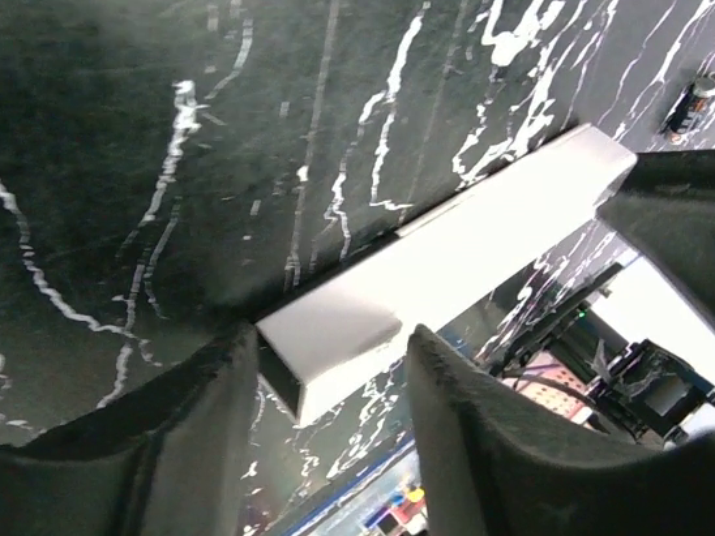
**Question:** What is the Euclidean distance between the spot at pixel (x=226, y=118) and the spot at pixel (x=458, y=436)? Give it in centimeters. Round it. Use a full sentence.
**Answer:** The straight-line distance between the spot at pixel (x=226, y=118) and the spot at pixel (x=458, y=436) is 6 centimetres.

**Question:** Find the depth of the spot at pixel (x=458, y=436). Give it in centimeters. Round it. Use a full sentence.
**Answer:** In camera coordinates, the spot at pixel (x=458, y=436) has a depth of 9 centimetres.

**Question:** Say which is more distant from the camera: the spot at pixel (x=16, y=350) or the spot at pixel (x=15, y=73). Use a full sentence.
**Answer:** Between the spot at pixel (x=16, y=350) and the spot at pixel (x=15, y=73), the greater distance from the camera belongs to the spot at pixel (x=16, y=350).

